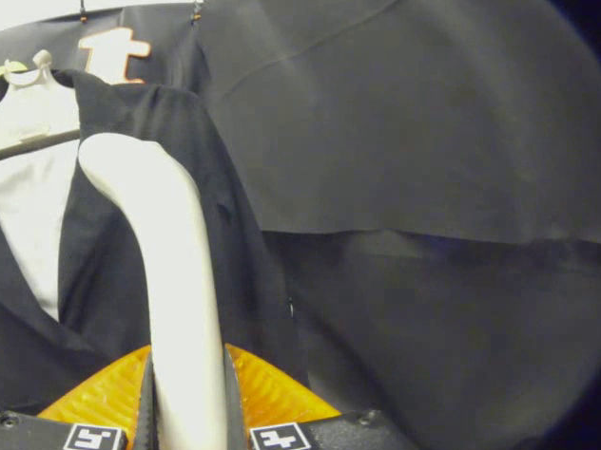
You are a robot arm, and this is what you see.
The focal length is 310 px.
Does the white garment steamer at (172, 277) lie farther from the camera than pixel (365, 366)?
no
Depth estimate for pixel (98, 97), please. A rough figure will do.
~25 centimetres
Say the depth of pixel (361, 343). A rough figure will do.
~62 centimetres
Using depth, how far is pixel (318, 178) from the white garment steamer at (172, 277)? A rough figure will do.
~48 centimetres
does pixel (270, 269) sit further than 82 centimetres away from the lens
no
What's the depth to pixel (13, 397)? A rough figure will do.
~17 centimetres
